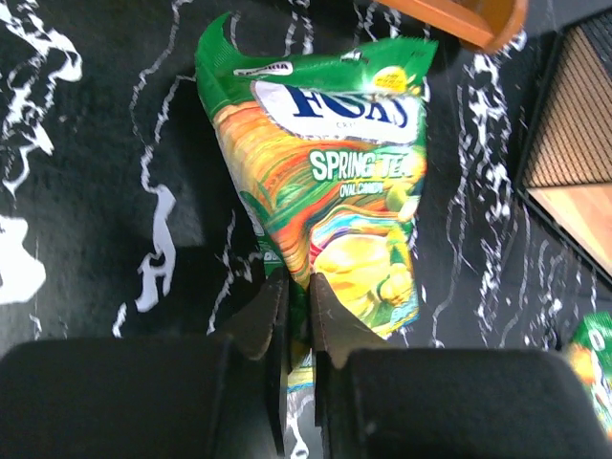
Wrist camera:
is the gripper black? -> yes, the gripper is black.
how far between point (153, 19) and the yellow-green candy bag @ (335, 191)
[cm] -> 10.3 centimetres
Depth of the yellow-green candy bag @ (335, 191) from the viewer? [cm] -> 14.5 centimetres
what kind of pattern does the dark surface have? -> white marble-like veins
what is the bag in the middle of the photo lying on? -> it's lying on a black surface with white streaks.
